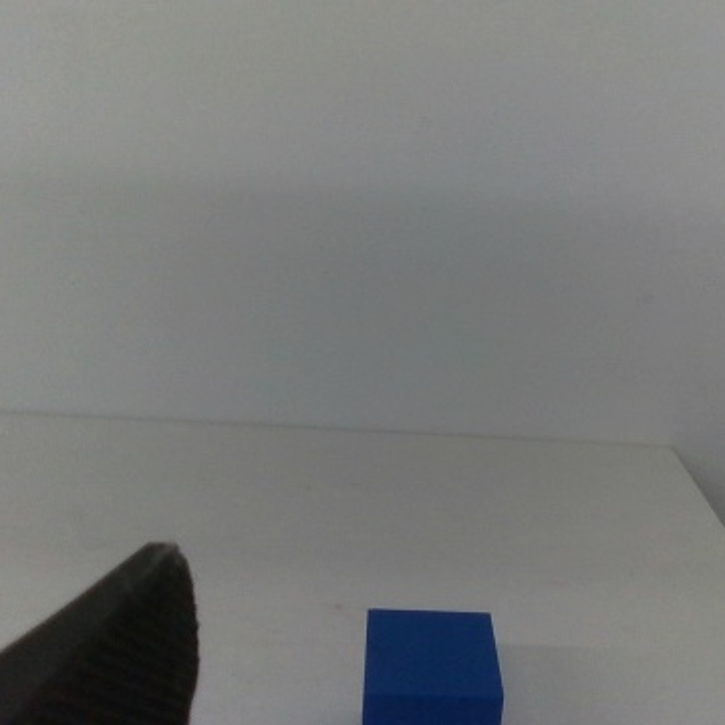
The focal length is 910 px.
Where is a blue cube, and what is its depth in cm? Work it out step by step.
Pixel: (433, 665)
Edges: (365, 666), (498, 666)
Span in pixels = 498 - 365 = 133 px
Real span ≈ 5.0 cm
Depth = focal length · real span / span in pixels = 910 · 5.0 / 133 = 34.2 cm
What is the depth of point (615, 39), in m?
0.593
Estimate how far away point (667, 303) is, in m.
0.653
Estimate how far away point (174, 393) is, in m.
0.663
